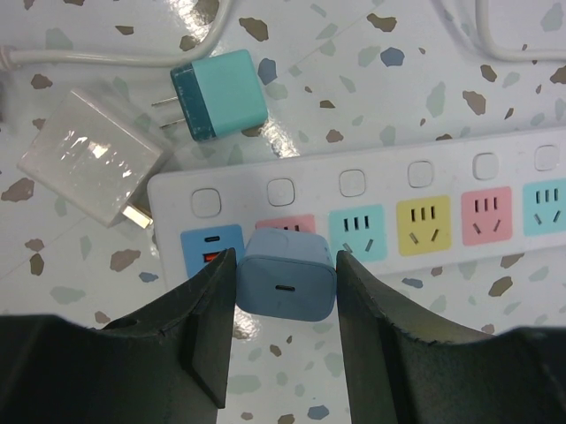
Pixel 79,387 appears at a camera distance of 1.7 in.
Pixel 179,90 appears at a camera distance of 7.3 in.
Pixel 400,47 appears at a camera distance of 8.7 in.
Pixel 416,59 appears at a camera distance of 8.8 in.
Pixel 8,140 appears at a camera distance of 7.9 in.
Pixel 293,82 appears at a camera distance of 8.5 in.
